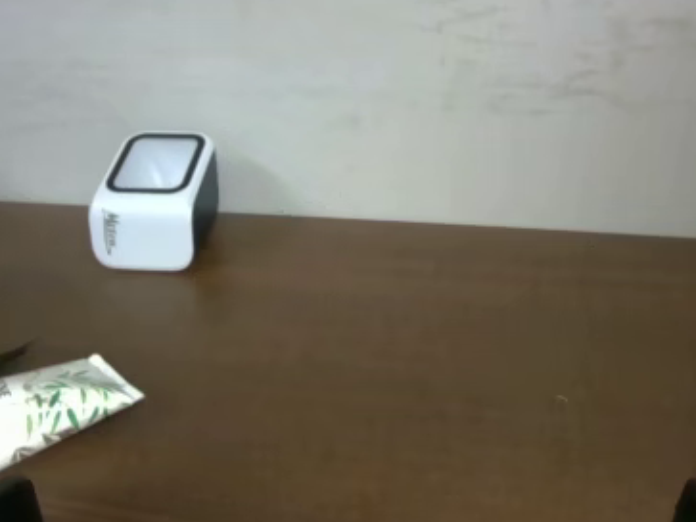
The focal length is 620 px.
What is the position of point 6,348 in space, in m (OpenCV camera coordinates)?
(-0.239, 0.061, 0.431)

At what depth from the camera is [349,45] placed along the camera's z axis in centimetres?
56.3

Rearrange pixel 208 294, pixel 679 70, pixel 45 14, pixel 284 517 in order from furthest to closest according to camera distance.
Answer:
pixel 45 14 > pixel 679 70 > pixel 208 294 > pixel 284 517

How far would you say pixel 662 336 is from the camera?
1.466 feet

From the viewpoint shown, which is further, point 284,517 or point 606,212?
point 606,212

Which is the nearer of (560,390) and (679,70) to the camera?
(560,390)

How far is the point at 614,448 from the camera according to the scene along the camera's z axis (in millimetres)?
344

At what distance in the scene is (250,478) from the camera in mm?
324

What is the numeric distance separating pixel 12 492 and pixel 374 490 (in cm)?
25.2

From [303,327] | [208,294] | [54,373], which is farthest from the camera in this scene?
[208,294]

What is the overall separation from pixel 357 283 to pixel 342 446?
0.19 meters

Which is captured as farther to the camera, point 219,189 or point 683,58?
point 219,189

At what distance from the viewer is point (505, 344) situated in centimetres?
43.5

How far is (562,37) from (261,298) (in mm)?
336

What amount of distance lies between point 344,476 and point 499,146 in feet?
1.21

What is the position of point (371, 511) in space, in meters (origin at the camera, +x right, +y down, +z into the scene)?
(0.011, 0.124, 0.304)

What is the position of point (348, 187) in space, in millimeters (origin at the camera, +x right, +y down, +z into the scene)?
(0, -73, 623)

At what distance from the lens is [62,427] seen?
33.2 centimetres

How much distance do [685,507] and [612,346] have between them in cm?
37.1

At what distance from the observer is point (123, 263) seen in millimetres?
532

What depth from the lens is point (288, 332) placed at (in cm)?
44.8

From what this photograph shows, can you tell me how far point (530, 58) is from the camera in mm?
547

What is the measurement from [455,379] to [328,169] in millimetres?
287
